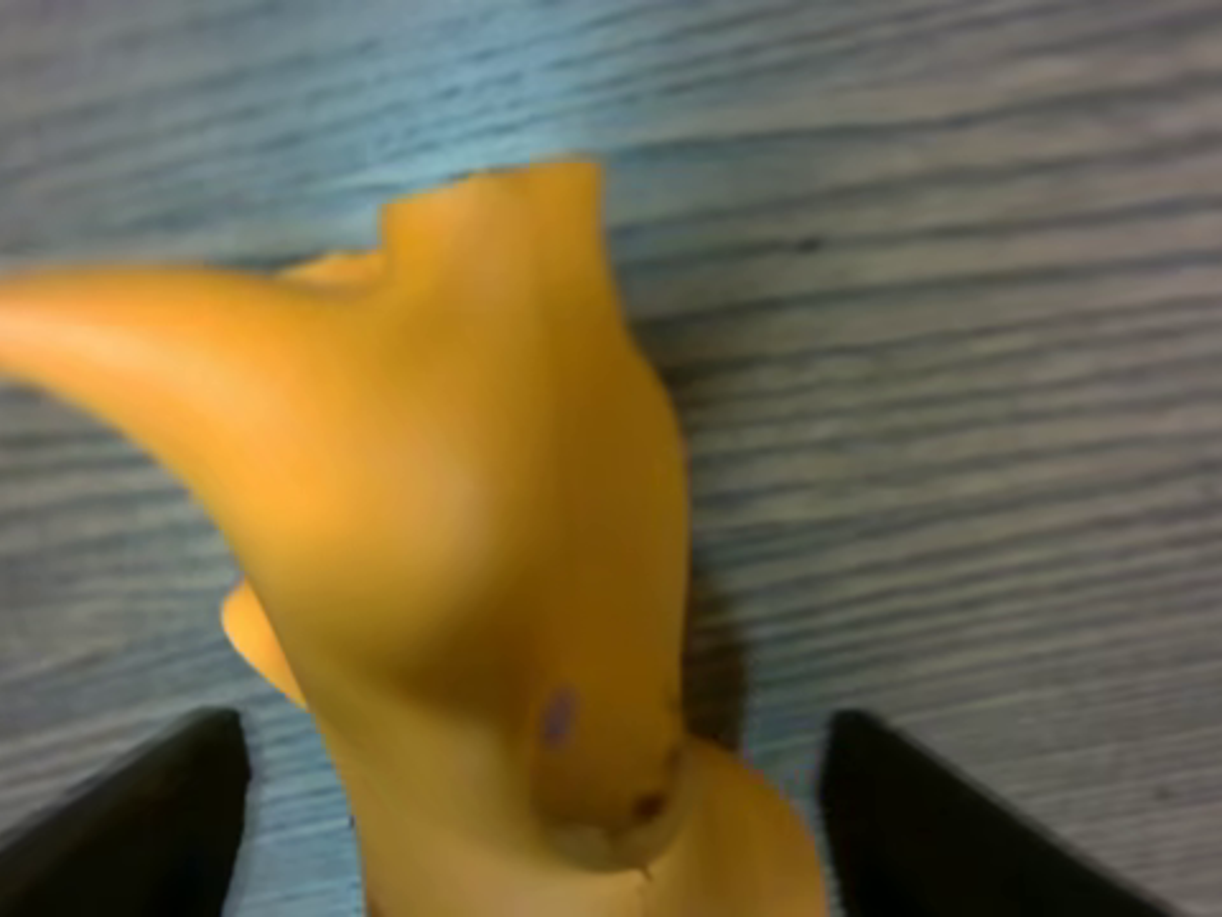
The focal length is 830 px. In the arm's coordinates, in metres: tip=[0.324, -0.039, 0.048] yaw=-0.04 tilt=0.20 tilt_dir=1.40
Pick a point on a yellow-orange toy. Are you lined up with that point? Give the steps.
Yellow-orange toy: at (395, 403)
Going straight down, the gripper lands at: (520, 758)
Offset right in the image ≈ -0.013 m
Offset up in the image ≈ 0.043 m
Image right, in the arm's axes = (cos(yaw), sin(yaw)) = (cos(-0.04), sin(-0.04)) = (0.999, -0.040)
Image up, in the arm's axes = (-sin(yaw), cos(yaw)) = (0.040, 0.999)
Move = offset right × image right + offset up × image up = -0.013 × (0.999, -0.040) + 0.043 × (0.040, 0.999) = (-0.011, 0.043) m
Target = tip + move = (0.324, -0.039) + (-0.011, 0.043) = (0.313, 0.004) m
Length of the move = √((-0.011)² + 0.043²) = 0.044 m
Lined up (within 0.02 m)? 0.044 ≥ 0.02, so no
